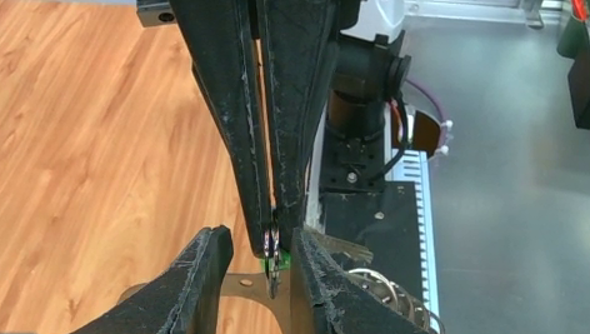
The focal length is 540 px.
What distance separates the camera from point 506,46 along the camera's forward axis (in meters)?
0.78

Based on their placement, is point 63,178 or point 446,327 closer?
point 446,327

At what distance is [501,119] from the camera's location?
26.54 inches

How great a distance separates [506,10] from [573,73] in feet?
0.56

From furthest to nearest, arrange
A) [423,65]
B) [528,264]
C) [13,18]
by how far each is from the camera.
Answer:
1. [13,18]
2. [423,65]
3. [528,264]

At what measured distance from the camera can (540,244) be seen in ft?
1.82

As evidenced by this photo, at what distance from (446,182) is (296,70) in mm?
497

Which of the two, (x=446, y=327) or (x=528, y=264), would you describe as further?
(x=528, y=264)

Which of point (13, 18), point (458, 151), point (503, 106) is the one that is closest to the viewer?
point (458, 151)

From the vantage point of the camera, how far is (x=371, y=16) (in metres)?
0.51

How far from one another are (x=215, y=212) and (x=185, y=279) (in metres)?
0.47

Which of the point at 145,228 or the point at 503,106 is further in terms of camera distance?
the point at 503,106

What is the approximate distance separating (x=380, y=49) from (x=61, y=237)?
371 millimetres

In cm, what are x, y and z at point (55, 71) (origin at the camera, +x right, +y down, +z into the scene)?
(-32.7, -13.0, 71.6)

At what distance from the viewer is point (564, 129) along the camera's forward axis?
2.183 feet

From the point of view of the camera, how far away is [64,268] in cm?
51.6

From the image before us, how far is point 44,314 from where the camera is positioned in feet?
1.58

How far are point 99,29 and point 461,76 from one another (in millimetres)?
517

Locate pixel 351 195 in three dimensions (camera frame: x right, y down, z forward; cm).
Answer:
(6.0, 3.1, 58.5)

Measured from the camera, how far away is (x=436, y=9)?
832 millimetres

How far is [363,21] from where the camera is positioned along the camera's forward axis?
1.682ft

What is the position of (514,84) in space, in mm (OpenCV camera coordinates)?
(282, -107, 719)

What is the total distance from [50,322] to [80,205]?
135 millimetres
